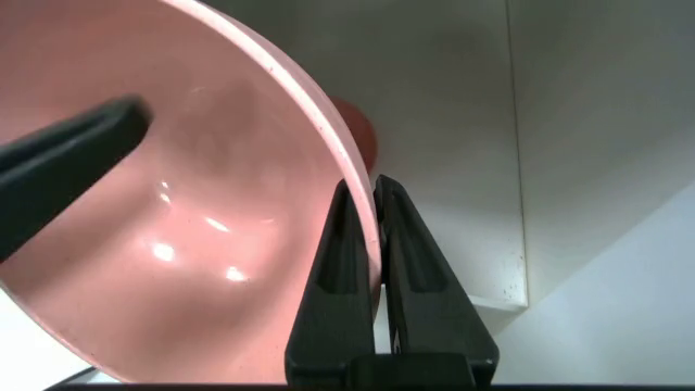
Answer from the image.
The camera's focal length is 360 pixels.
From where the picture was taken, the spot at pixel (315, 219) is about 0.150 m away.
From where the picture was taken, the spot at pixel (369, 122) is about 0.365 m away.
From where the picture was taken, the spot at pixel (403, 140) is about 0.372 m away.
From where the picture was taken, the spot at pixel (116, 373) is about 0.141 m away.
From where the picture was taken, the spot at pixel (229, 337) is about 0.156 m away.
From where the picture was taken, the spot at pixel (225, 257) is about 0.172 m away.
